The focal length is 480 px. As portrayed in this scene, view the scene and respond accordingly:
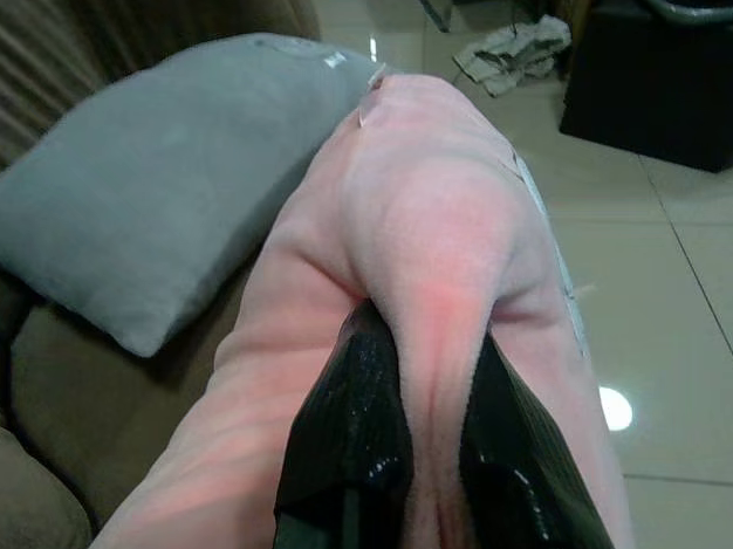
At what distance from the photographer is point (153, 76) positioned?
46.8 cm

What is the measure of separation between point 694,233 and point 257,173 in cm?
99.3

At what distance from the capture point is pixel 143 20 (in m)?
0.602

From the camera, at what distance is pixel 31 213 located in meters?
0.372

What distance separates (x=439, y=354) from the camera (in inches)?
2.55

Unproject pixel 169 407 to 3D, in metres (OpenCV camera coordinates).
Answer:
(-0.155, 0.105, 0.376)

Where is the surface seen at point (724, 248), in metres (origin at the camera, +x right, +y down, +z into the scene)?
(0.741, -0.053, 0.979)

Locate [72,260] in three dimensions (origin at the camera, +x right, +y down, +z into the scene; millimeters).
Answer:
(-212, -10, 346)

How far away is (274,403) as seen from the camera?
11.2 centimetres

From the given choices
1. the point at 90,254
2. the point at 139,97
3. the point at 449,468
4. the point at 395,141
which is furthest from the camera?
the point at 139,97

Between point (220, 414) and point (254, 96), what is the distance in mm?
390

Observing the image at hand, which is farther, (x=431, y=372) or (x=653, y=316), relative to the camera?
(x=653, y=316)

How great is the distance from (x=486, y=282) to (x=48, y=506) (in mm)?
394

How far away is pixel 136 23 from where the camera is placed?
600 mm

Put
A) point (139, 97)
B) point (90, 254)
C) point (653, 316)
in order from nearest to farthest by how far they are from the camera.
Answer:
point (90, 254)
point (139, 97)
point (653, 316)

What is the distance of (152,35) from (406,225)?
2.200 feet

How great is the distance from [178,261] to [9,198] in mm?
157

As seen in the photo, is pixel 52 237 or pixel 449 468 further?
pixel 52 237

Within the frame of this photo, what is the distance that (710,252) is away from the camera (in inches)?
38.48

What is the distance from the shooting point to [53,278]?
352 millimetres

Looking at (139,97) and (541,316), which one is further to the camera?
(139,97)

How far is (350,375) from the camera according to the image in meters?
0.064

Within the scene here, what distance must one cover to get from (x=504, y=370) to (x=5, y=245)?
0.431 meters
